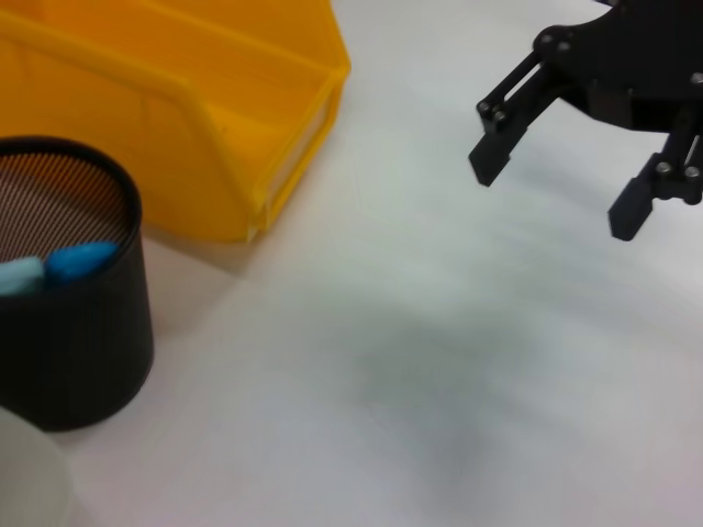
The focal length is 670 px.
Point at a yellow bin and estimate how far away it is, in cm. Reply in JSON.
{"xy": [223, 158], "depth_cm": 30.8}
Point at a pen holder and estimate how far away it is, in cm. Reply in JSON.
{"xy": [77, 348], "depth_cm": 26.0}
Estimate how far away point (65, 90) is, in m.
0.31
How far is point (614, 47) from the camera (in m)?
0.25
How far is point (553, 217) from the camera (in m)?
0.44
